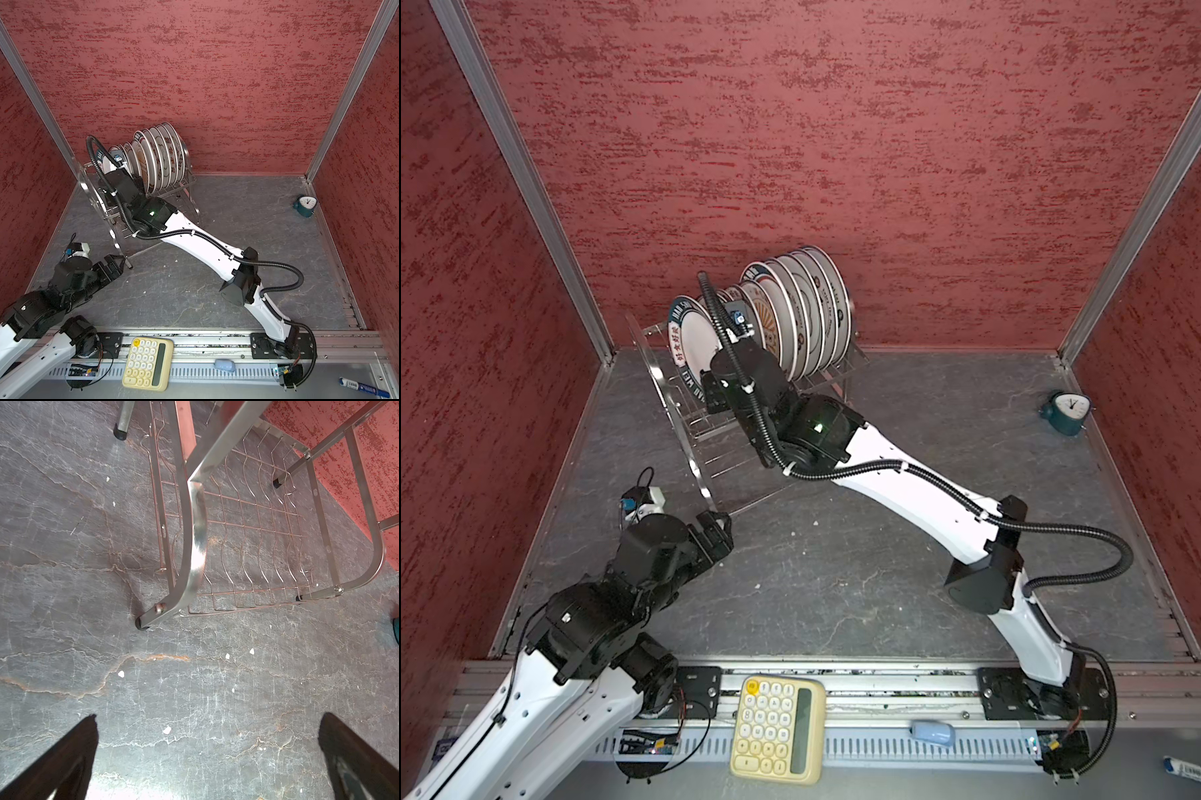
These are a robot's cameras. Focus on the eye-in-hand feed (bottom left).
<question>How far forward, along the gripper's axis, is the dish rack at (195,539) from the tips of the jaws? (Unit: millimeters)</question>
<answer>81</answer>
